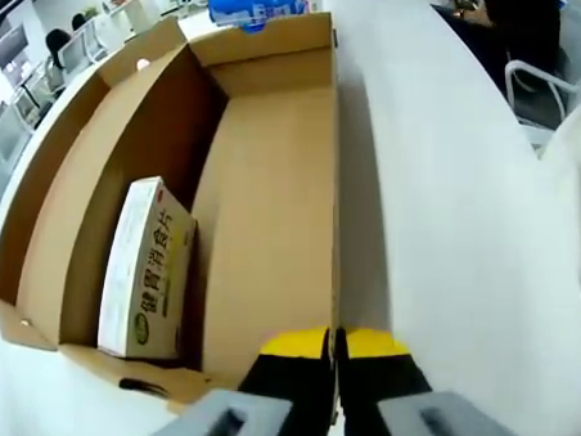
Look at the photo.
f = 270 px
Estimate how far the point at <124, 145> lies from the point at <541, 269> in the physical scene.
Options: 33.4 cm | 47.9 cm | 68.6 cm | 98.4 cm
33.4 cm
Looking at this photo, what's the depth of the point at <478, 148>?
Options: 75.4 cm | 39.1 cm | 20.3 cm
20.3 cm
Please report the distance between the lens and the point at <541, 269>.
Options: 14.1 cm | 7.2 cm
14.1 cm
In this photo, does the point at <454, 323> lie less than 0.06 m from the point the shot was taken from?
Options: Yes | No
No
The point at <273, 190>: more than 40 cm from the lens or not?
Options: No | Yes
No
